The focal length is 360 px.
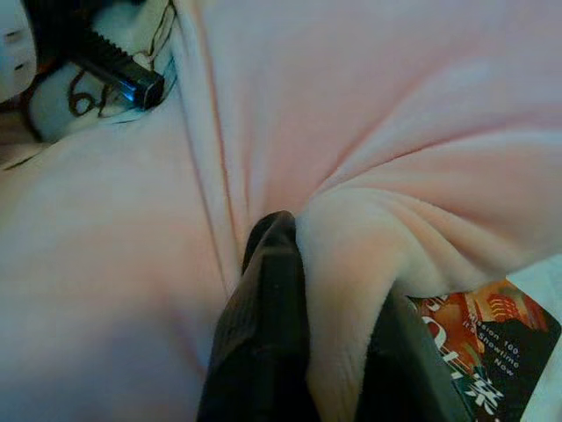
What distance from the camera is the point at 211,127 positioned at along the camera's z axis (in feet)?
0.396

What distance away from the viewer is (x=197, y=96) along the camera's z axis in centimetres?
12.9

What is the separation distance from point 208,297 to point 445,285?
6.2 centimetres

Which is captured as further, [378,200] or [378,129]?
[378,129]

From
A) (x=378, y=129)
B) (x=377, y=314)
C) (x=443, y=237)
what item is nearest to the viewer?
(x=377, y=314)

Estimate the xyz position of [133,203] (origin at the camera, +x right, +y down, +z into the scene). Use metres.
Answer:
(-0.050, -0.002, 0.120)

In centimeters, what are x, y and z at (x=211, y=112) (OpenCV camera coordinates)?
(-2.4, -3.4, 12.3)

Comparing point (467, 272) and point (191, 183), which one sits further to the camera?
point (191, 183)

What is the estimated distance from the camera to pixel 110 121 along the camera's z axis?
15.3 centimetres

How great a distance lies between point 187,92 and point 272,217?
0.073 m

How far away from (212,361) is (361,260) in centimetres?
3.2

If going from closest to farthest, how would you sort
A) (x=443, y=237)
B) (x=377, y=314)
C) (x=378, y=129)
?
(x=377, y=314) < (x=443, y=237) < (x=378, y=129)

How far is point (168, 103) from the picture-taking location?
5.72 inches

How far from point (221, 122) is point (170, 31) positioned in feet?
0.195

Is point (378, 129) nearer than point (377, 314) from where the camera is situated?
No

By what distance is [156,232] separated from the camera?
0.364 feet

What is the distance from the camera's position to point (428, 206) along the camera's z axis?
0.082m

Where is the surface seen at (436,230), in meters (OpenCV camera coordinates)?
(0.035, 0.005, 0.080)

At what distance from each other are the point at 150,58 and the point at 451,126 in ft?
0.411

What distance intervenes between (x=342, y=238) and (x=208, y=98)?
0.268 ft

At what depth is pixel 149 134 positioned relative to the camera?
14.0 centimetres

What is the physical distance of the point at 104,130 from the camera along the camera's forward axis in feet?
0.495

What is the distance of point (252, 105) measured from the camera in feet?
0.393
